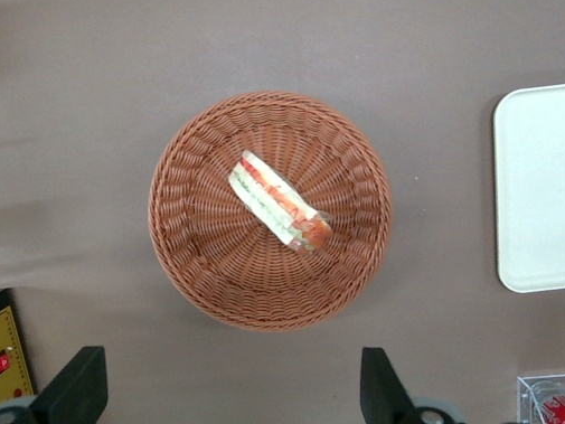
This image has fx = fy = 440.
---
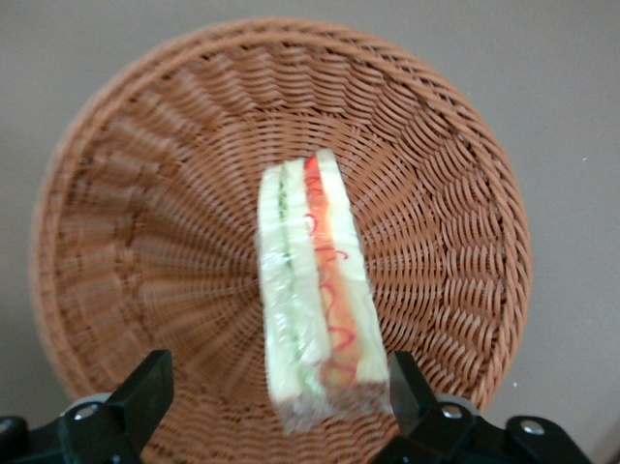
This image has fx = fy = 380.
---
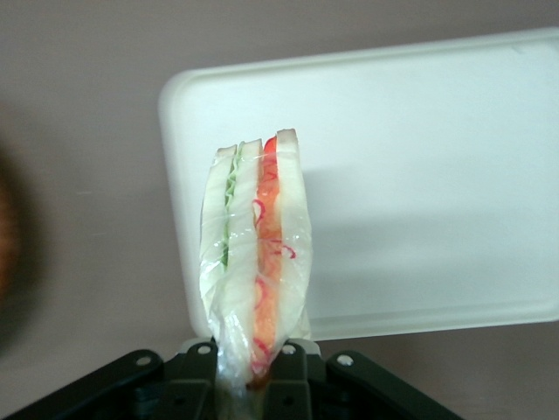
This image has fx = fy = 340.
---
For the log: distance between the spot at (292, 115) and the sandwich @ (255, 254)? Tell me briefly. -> It comes to 21.4 cm.
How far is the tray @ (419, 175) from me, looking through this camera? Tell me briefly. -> 31.9 cm from the camera.
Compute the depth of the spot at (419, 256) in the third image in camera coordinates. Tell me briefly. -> The depth is 33.0 cm.
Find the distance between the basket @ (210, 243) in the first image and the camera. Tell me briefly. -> Maybe 57.1 cm.
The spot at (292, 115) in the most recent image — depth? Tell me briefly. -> Depth: 31.5 cm.
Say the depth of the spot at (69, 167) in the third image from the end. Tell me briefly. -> Approximately 56.5 cm.
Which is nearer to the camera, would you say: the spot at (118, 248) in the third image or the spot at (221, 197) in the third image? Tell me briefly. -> Should be the spot at (221, 197) in the third image.
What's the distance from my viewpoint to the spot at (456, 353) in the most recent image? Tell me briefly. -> Roughly 34.3 cm from the viewpoint.
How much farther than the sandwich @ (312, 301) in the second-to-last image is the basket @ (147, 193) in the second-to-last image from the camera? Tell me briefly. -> Something like 8.7 cm.
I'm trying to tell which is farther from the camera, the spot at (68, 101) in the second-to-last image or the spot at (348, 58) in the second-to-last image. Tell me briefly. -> The spot at (68, 101) in the second-to-last image is further away.
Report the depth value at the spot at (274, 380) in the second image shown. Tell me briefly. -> 15.8 cm, roughly.
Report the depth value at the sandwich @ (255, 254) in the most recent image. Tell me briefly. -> About 13.0 cm from the camera.
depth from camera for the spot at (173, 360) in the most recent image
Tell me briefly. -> Its depth is about 11.8 cm.
